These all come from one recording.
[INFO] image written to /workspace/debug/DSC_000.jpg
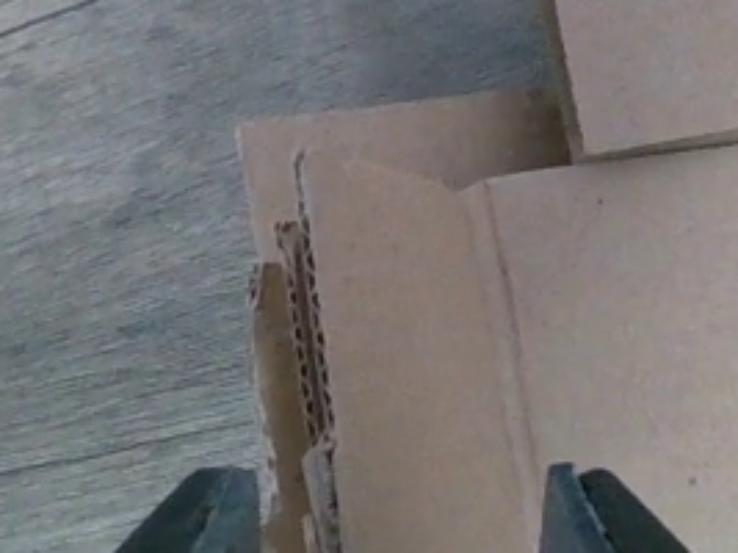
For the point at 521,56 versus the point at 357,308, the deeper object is the point at 521,56.
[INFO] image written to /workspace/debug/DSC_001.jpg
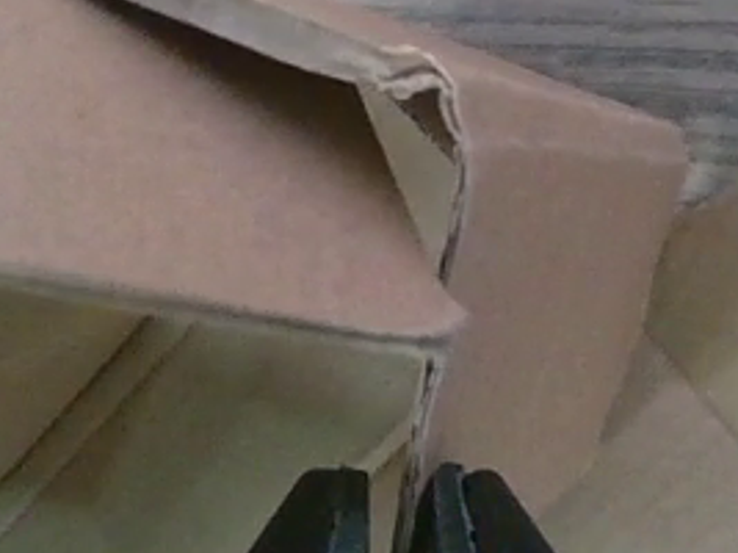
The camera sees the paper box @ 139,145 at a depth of 8.6 cm.
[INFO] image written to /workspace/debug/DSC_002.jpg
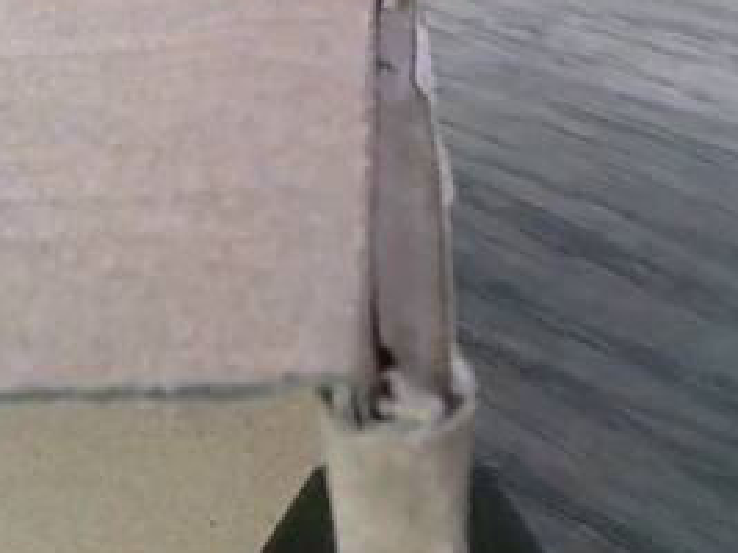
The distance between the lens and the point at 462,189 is 18.0 cm.
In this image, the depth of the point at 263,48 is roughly 7.1 cm.
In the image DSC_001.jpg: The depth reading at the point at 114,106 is 8.8 cm.
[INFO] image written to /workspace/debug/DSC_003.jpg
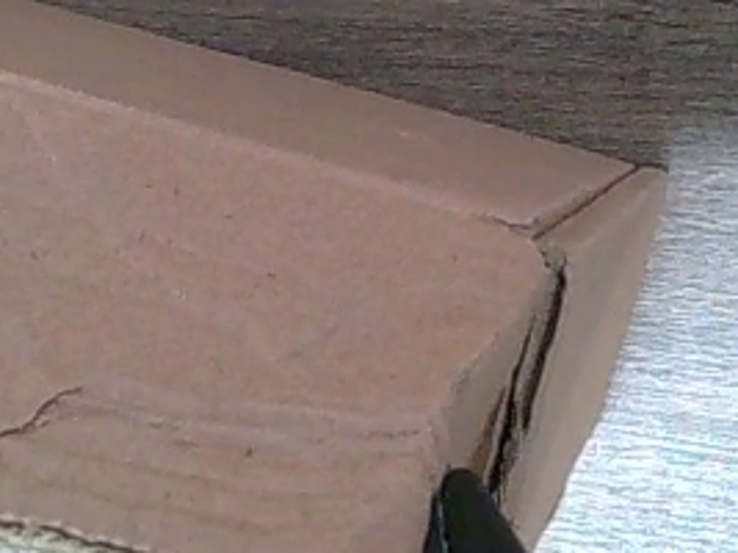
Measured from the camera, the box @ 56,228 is 10.2 cm away.
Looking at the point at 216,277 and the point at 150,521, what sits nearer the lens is the point at 150,521.
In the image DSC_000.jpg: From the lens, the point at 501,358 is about 15.2 cm away.
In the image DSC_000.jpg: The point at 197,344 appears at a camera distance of 19.3 cm.
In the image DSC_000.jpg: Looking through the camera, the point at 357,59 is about 18.8 cm away.
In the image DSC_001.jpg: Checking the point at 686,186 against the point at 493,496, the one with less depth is the point at 493,496.
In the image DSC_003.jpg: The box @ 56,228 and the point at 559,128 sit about 11.6 cm from each other.
